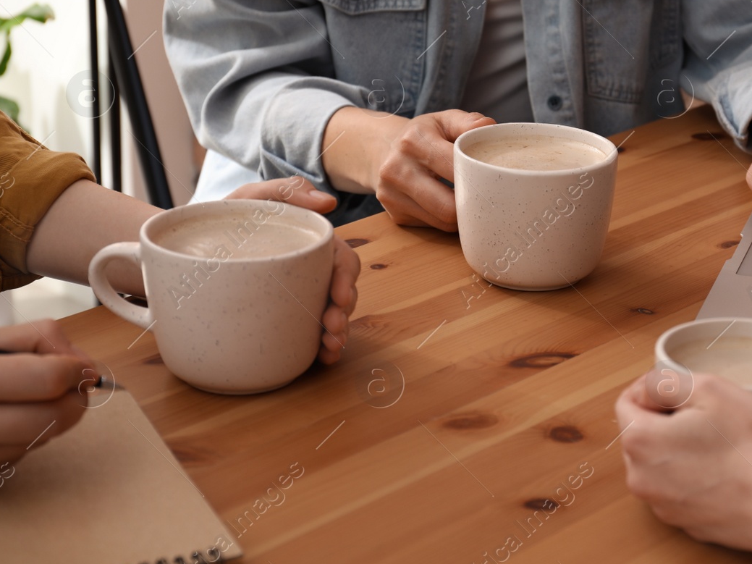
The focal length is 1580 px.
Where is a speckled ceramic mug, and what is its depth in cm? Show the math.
Position in the image: (229, 289)
Endpoints: (90, 276), (326, 301)
Size in pixels = √((326 − 90)² + (301 − 276)²) = 237 px
Real size ≈ 12.7 cm
Distance = focal length × real size / size in pixels = 1580 × 12.7 / 237 = 84.7 cm
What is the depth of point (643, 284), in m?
0.986
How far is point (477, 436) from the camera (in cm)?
82.9
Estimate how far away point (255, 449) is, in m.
0.816
